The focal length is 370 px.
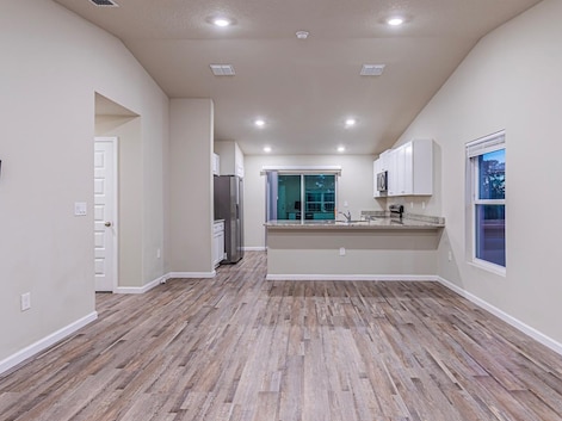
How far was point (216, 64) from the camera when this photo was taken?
471 cm

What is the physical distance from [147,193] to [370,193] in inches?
225

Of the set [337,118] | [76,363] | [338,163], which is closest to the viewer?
[76,363]

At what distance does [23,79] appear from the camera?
113 inches

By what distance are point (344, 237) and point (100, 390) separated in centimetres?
381

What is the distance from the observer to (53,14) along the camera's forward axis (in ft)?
10.4

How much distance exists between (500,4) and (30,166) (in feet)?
13.8

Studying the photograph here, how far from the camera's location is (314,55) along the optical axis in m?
4.48

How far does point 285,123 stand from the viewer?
266 inches

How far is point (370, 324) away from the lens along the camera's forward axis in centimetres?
361

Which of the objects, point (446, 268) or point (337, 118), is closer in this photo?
point (446, 268)

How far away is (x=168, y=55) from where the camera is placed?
452cm

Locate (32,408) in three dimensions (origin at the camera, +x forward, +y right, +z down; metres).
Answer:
(2.28, -1.46, 1.16)

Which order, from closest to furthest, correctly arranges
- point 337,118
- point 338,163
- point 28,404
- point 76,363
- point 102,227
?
point 28,404, point 76,363, point 102,227, point 337,118, point 338,163

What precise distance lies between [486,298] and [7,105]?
15.7 feet

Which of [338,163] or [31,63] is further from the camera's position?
[338,163]

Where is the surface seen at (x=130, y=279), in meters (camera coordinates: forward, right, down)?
(4.92, -1.95, 0.89)

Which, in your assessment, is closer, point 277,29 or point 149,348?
point 149,348

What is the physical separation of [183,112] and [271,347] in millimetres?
4001

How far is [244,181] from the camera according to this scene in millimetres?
9025

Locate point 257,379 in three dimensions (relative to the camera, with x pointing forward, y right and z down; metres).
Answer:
(2.57, -0.16, 1.15)

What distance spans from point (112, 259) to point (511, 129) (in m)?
4.86

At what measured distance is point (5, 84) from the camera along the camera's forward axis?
2.72 m
